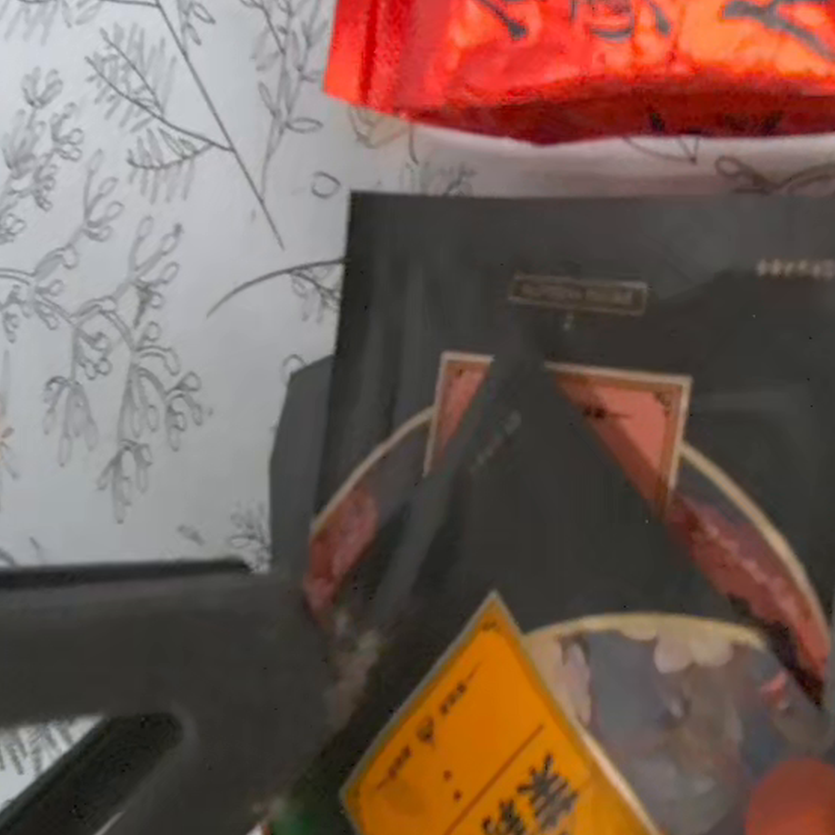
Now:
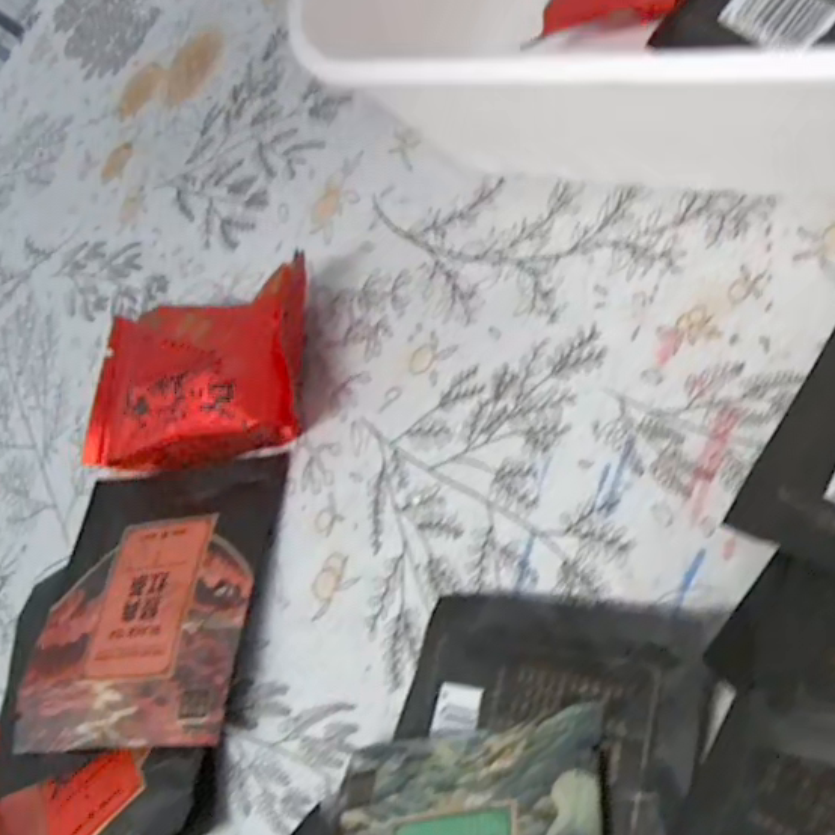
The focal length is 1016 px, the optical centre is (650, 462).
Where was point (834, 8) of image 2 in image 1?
out of view
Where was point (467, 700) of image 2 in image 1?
out of view
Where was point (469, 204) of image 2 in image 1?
out of view
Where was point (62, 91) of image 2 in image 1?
out of view
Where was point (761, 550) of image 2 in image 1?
out of view
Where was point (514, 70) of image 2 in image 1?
out of view
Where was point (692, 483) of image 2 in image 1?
out of view
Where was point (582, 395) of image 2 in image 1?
out of view
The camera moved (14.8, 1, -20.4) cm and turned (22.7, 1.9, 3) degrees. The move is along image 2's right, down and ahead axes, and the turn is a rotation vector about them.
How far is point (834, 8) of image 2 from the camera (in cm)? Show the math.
Same point in image 1: out of view, so can't triangulate
Estimated depth: about 24.3 cm
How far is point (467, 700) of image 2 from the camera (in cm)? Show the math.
Same point in image 1: out of view, so can't triangulate
Estimated depth: about 25.4 cm
